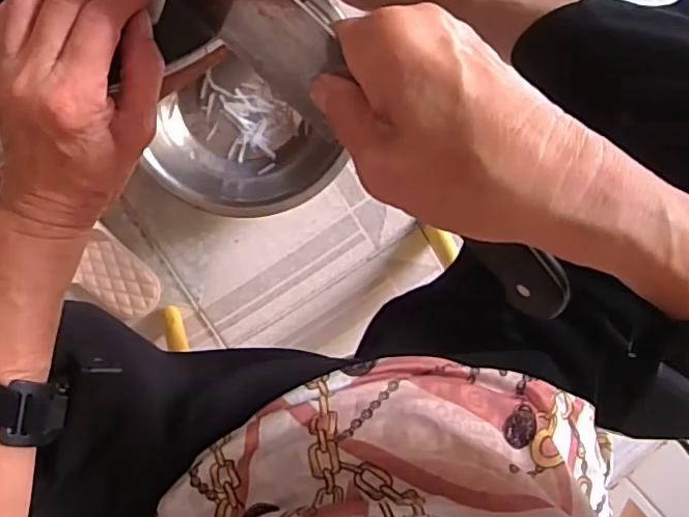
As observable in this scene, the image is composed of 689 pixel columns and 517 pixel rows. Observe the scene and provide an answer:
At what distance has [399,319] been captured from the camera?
1.695ft

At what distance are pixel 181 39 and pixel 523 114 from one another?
0.18 m

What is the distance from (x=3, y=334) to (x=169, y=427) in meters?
0.16

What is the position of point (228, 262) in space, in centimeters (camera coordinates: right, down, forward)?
(-15.2, 0.5, 83.4)

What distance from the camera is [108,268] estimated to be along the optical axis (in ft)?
2.58

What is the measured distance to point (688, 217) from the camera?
207 millimetres

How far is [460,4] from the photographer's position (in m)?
0.55

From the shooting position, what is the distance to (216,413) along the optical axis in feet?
1.44

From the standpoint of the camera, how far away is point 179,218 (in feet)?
2.68

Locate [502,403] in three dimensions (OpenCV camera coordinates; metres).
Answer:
(0.107, 0.093, 0.400)

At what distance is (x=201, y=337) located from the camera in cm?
84.7

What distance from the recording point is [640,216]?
0.20 metres

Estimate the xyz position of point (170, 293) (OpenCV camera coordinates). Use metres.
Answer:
(-0.230, 0.048, 0.827)

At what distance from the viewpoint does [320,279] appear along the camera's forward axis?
2.825 feet
